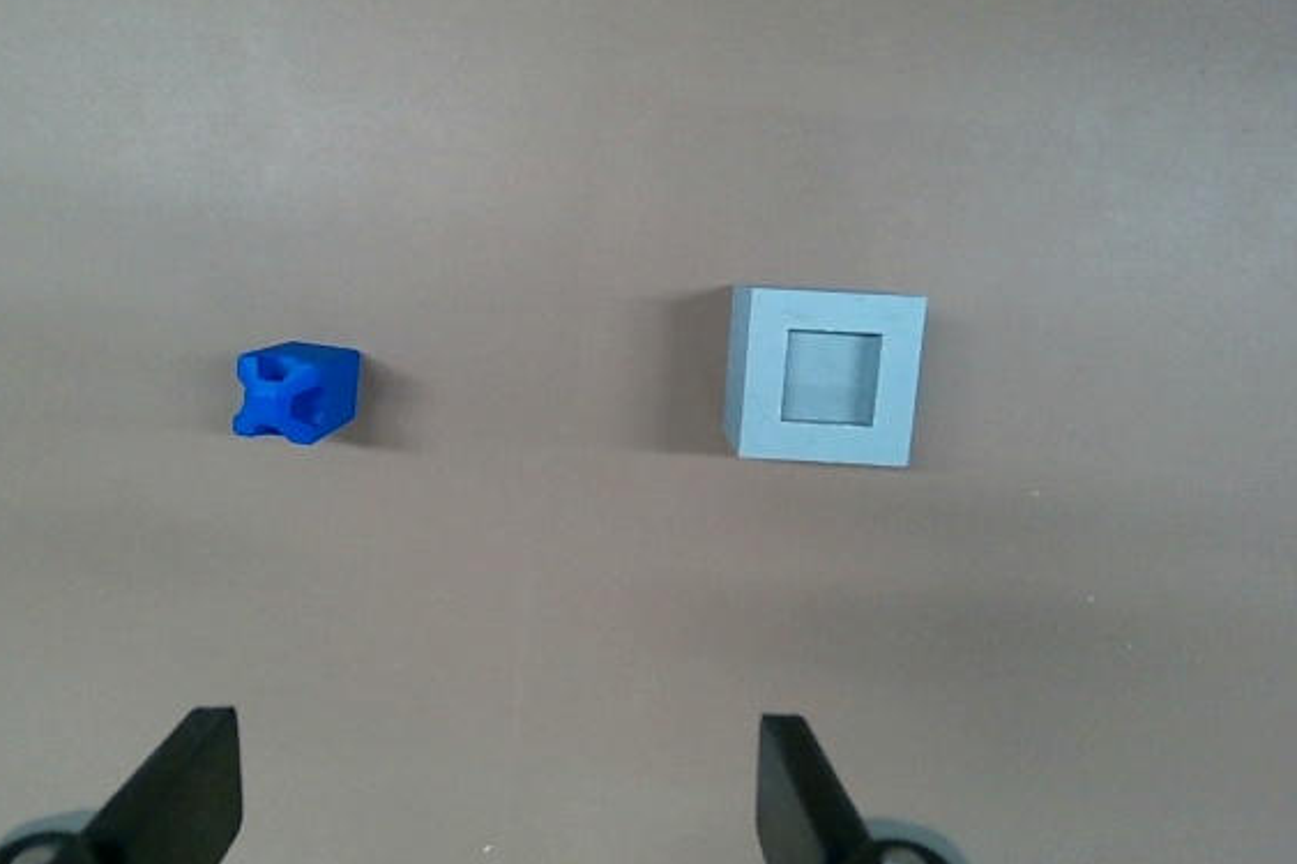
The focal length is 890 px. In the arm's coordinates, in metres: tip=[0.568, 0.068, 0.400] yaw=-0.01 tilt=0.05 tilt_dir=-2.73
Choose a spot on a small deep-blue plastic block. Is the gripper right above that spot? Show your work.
Small deep-blue plastic block: pixel (300, 388)
Going straight down, the gripper lands at: (584, 397)
Offset right in the image ≈ -0.148 m
Offset up in the image ≈ 0.019 m
Image right, in the arm's axes = (cos(yaw), sin(yaw)) = (cos(-0.01), sin(-0.01)) = (1.000, -0.010)
Image up, in the arm's axes = (-sin(yaw), cos(yaw)) = (0.010, 1.000)
Move = offset right × image right + offset up × image up = -0.148 × (1.000, -0.010) + 0.019 × (0.010, 1.000) = (-0.148, 0.020) m
Goal = tip + move = (0.568, 0.068) + (-0.148, 0.020) = (0.420, 0.088) m
Length of the move = √((-0.148)² + 0.020²) = 0.149 m
Lined up (within 0.02 m)? 0.149 ≥ 0.02, so no
